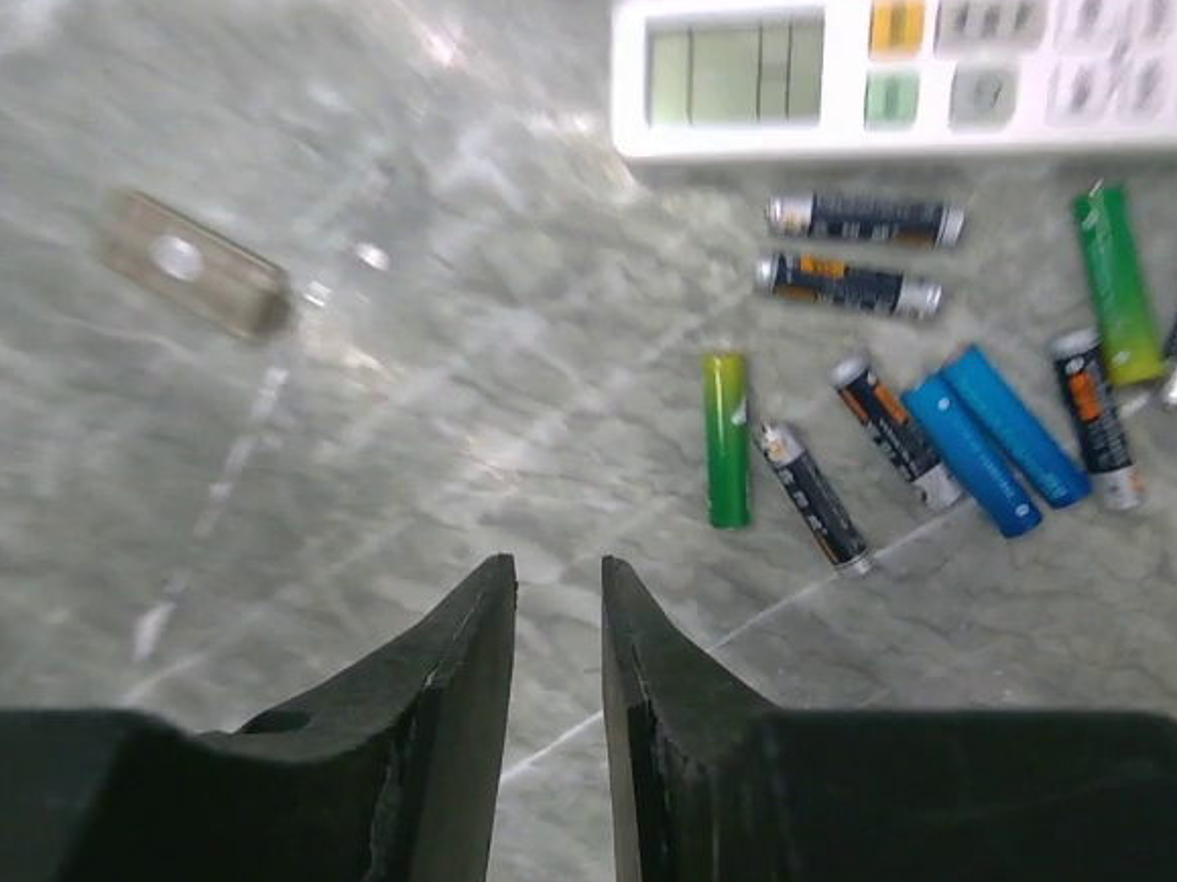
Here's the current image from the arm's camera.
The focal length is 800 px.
Q1. Estimate the true distance between the green battery at (1129, 334) and the remote at (722, 76). In inches, please. Say it as you would aloud.
A1. Four inches

Q2. Please report the distance between the lens and the remote. In inches, please. Say it as you would aloud.
A2. Seven inches

